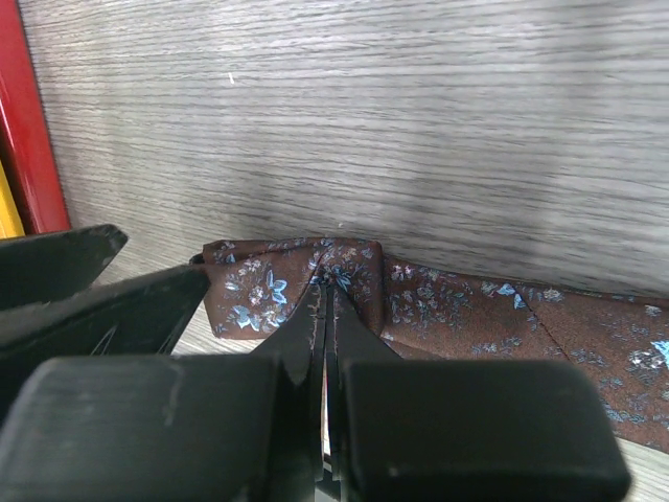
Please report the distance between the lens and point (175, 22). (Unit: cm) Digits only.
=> 16.0
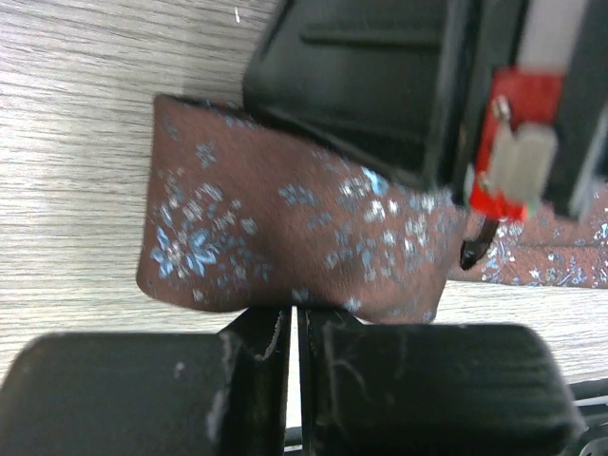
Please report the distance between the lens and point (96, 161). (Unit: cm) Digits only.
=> 11.7
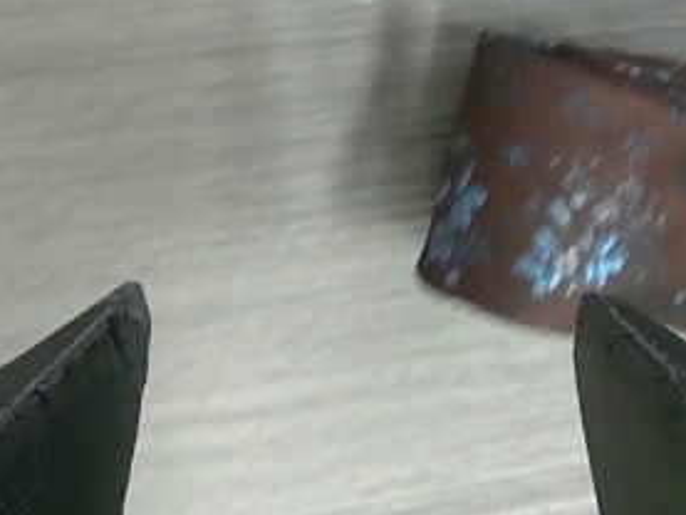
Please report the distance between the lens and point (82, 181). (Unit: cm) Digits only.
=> 22.2
